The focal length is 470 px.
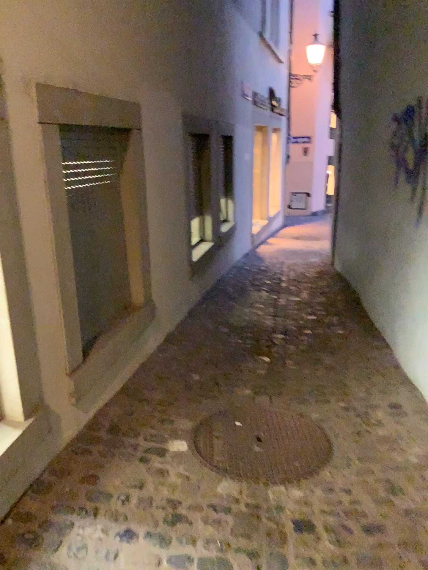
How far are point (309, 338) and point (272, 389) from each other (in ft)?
3.21

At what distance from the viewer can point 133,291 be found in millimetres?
3242

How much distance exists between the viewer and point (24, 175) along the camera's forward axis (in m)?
1.83

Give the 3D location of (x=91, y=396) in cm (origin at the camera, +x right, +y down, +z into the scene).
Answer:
(-64, 62, 250)

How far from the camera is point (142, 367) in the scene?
3203 mm

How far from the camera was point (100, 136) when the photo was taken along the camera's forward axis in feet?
8.99

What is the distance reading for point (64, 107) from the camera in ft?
7.00

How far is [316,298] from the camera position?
500cm

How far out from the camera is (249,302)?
4.88 meters

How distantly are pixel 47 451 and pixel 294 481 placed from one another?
108 cm

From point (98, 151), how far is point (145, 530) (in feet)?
6.42

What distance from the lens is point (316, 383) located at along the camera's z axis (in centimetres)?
304

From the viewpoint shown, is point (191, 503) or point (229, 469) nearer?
point (191, 503)

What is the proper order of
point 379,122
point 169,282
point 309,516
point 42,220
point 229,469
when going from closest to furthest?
point 309,516 < point 42,220 < point 229,469 < point 169,282 < point 379,122

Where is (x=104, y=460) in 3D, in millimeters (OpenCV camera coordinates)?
(-495, 834, 2170)

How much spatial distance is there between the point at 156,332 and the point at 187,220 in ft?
3.81

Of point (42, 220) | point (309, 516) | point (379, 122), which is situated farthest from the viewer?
point (379, 122)

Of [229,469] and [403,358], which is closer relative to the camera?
[229,469]

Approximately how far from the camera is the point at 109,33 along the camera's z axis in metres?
2.54

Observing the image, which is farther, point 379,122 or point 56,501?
point 379,122

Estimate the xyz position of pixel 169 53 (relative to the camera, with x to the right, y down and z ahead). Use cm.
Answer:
(-33, -171, 360)

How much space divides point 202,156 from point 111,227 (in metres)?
2.16

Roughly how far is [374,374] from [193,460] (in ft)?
4.88
